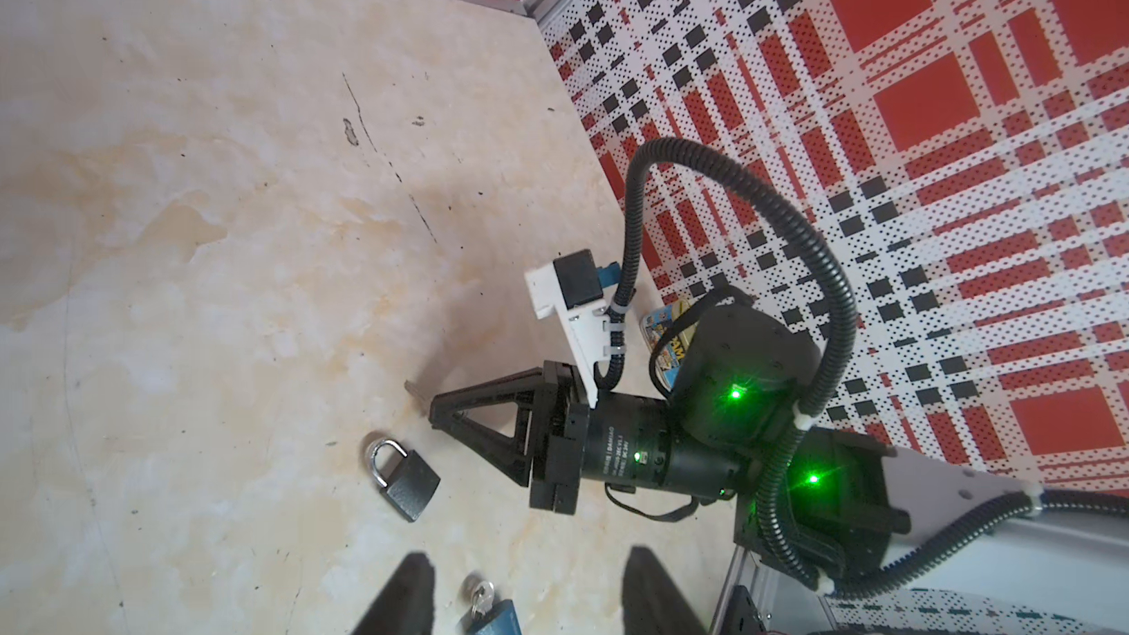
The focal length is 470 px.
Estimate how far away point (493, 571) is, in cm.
33.5
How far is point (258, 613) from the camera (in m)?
0.233
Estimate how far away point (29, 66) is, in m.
0.235
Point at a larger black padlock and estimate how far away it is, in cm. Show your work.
Pixel: (410, 487)
Edges: (371, 446), (427, 502)
Span in the image = √((427 − 371)² + (502 − 446)²) = 79 px
True span ≈ 5.0 cm
Distance = focal length × true span ÷ span in the image = 470 × 5.0 ÷ 79 = 29.7 cm
